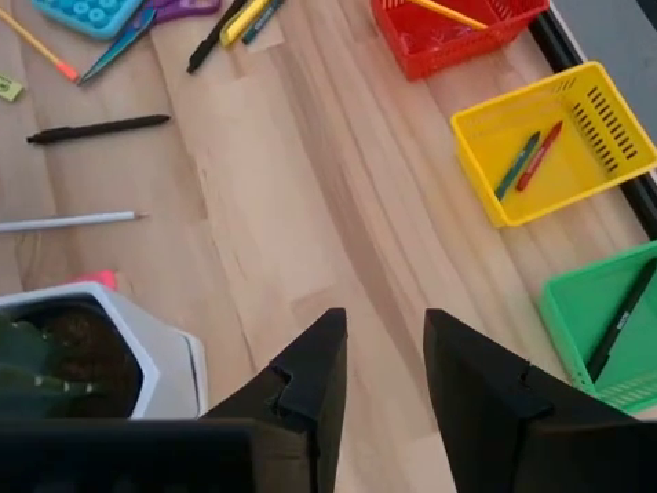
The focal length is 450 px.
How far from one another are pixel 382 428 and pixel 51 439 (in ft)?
1.231

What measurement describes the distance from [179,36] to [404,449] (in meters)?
0.477

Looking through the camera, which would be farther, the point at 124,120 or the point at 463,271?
the point at 124,120

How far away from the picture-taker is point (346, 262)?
418 mm

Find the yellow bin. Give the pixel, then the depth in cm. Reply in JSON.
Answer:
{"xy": [482, 130], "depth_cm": 42.4}

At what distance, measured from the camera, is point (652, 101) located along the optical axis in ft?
4.332

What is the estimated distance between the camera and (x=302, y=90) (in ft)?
1.545

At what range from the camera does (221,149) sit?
1.497 feet

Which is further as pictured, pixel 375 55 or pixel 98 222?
pixel 375 55

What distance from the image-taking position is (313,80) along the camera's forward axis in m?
0.473

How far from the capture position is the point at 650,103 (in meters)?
1.318

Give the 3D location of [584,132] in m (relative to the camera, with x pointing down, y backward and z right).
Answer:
(-0.113, -0.432, 0.255)

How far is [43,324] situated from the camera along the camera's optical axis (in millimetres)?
297

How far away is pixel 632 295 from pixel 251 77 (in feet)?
1.411

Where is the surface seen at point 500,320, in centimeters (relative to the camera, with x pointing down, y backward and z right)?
(6.7, -39.8, 15.6)

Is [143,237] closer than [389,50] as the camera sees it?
Yes

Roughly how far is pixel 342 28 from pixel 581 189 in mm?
303

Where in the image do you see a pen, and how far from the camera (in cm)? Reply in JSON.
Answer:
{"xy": [620, 322], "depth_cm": 38.2}

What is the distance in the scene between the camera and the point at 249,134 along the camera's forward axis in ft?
1.507
